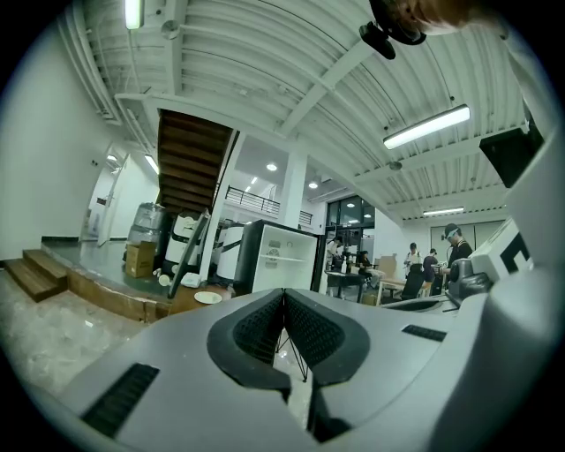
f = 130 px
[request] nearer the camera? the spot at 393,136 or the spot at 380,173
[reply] The spot at 393,136.
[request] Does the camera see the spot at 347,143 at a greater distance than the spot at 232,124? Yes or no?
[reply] Yes.
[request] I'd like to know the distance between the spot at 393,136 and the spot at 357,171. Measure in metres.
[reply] 2.77 metres.
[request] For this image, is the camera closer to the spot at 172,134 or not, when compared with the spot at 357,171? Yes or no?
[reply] Yes.
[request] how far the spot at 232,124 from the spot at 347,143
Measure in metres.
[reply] 3.59 metres.
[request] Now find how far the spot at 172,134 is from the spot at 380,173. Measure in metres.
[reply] 7.58 metres.
